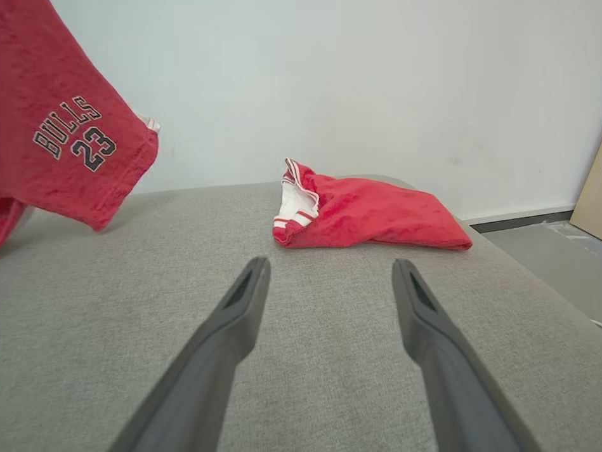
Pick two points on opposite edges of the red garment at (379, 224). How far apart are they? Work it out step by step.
Physical size ≈ 21.6 cm
Edge pixels: (282, 201), (469, 247)
Apparent size = √((469 − 282)² + (247 − 201)²) = 193 px
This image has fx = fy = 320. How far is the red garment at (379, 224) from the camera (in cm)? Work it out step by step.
Depth = focal length × physical size / apparent size = 320 × 21.6 / 193 = 35.8 cm
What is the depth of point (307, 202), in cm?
36.7
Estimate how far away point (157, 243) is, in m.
0.321
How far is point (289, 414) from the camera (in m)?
0.188
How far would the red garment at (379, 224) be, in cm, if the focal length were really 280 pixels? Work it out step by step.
Depth = focal length × physical size / apparent size = 280 × 21.6 / 193 = 31.3 cm
